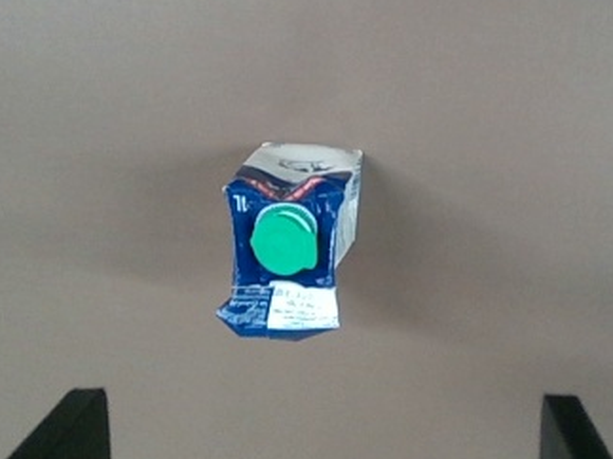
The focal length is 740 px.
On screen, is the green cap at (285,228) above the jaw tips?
yes

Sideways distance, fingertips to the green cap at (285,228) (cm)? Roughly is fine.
left 3 cm

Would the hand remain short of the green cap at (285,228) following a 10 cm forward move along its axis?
yes

